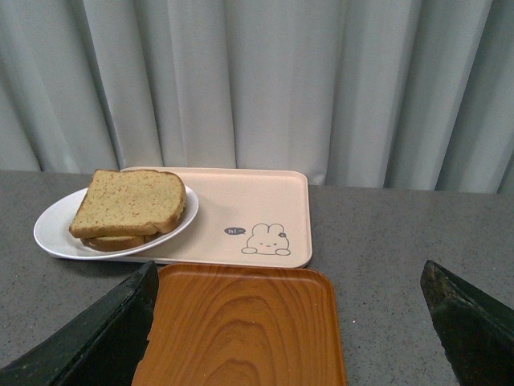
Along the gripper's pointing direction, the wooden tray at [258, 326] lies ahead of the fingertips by 6 inches.
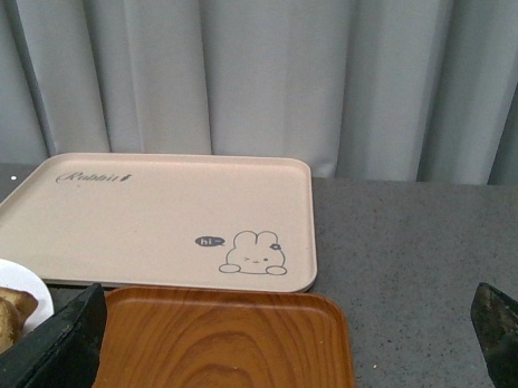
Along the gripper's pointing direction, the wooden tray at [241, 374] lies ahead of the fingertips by 6 inches.
